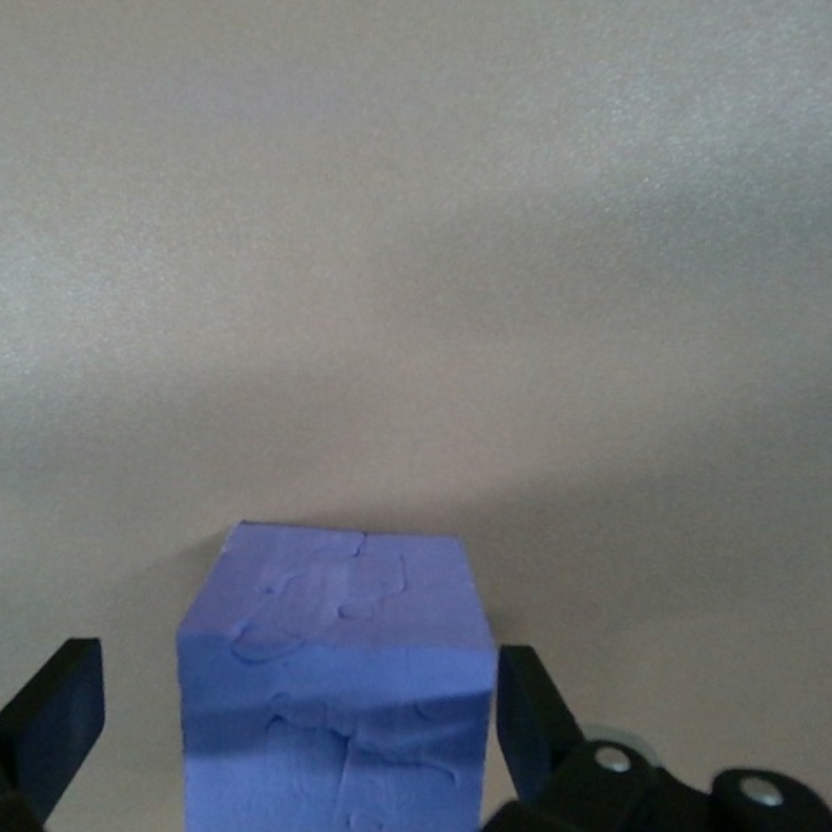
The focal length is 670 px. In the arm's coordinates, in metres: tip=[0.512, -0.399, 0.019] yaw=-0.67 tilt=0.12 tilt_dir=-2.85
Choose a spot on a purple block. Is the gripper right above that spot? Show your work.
Purple block: at (338, 666)
Where the gripper would land: (301, 677)
Gap right in the picture ≈ 0.012 m
Gap up in the picture ≈ 0.022 m
Picture right, in the arm's axes = (cos(yaw), sin(yaw)) = (cos(-0.67), sin(-0.67)) = (0.784, -0.621)
Picture up, in the arm's axes = (-sin(yaw), cos(yaw)) = (0.621, 0.784)
Move = gap right * picture right + gap up * picture up = 0.012 * (0.784, -0.621) + 0.022 * (0.621, 0.784) = (0.023, 0.010) m
Target = tip + move = (0.512, -0.399) + (0.023, 0.010) = (0.535, -0.389) m
Length of the move = sqrt(0.023^2 + 0.010^2) = 0.025 m
Lined up (within 0.02 m)? 0.025 >= 0.02, so no
